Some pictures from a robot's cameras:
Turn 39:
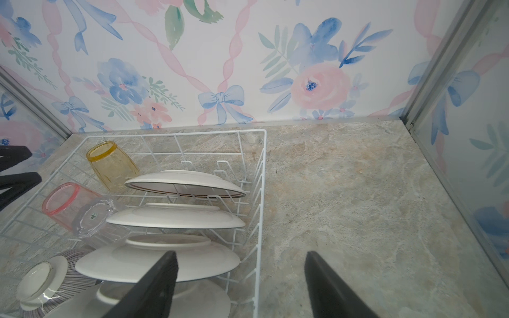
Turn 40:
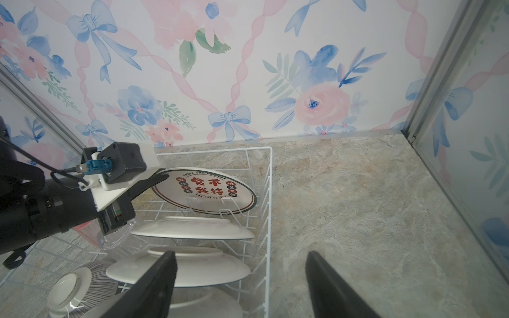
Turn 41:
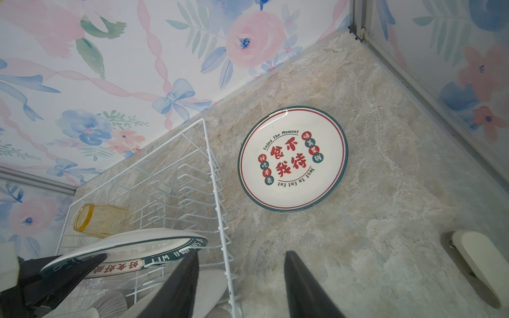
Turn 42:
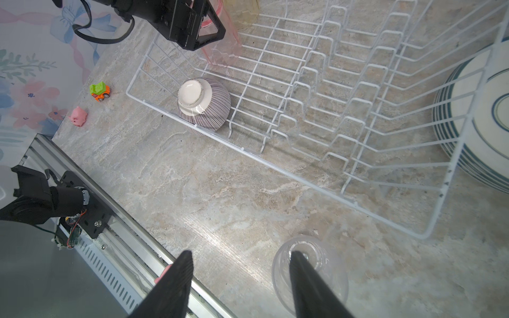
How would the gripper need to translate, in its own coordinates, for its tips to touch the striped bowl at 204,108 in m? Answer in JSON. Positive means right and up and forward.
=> {"right_m": -0.060, "up_m": 0.021, "forward_m": 0.261}
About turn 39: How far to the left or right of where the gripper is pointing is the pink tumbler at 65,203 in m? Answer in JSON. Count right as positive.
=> {"right_m": -0.311}
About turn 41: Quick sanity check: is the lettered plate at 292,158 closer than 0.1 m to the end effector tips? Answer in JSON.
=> {"value": false}
